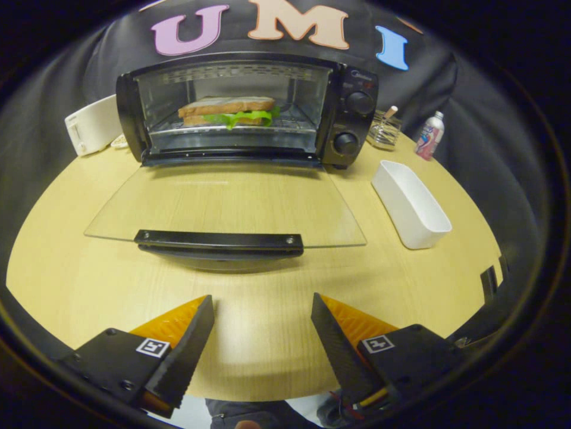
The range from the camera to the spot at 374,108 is 20.0 centimetres.
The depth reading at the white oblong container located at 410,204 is 19.9 centimetres.
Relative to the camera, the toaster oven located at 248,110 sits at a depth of 20.6 centimetres.
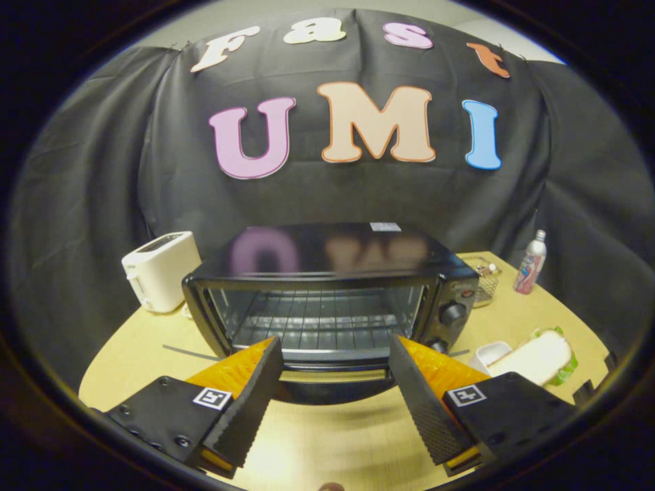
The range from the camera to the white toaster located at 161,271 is 37.3 centimetres.
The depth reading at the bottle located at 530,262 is 39.3 centimetres.
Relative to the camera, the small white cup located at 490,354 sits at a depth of 23.9 centimetres.
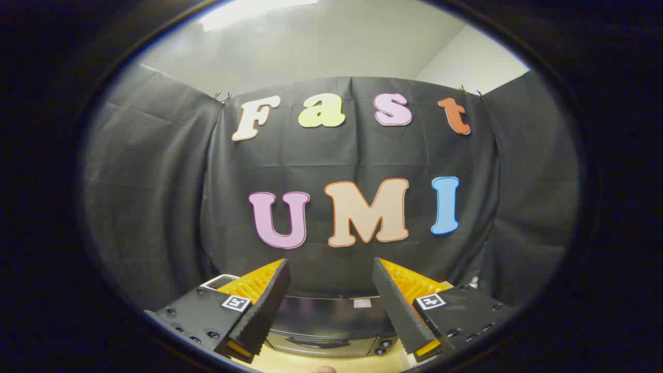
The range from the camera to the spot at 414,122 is 71.8 centimetres.
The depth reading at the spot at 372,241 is 69.0 centimetres.
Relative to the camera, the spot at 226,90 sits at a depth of 114.0 centimetres.
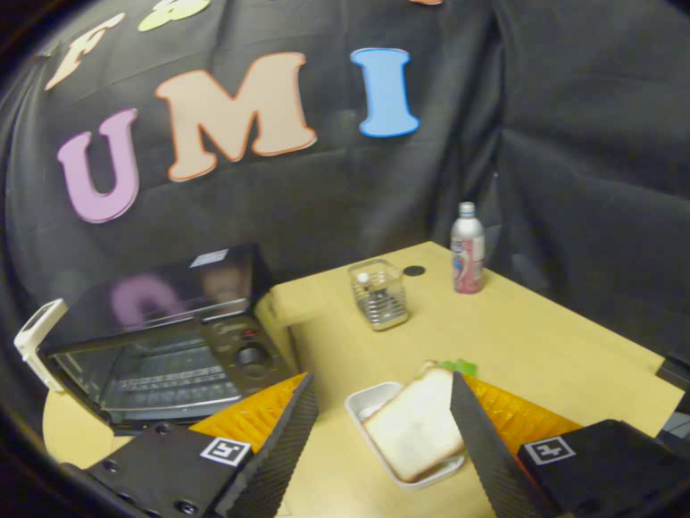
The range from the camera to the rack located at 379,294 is 46.2 centimetres.
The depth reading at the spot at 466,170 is 83.0 centimetres.
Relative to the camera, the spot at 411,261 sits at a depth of 69.3 centimetres.
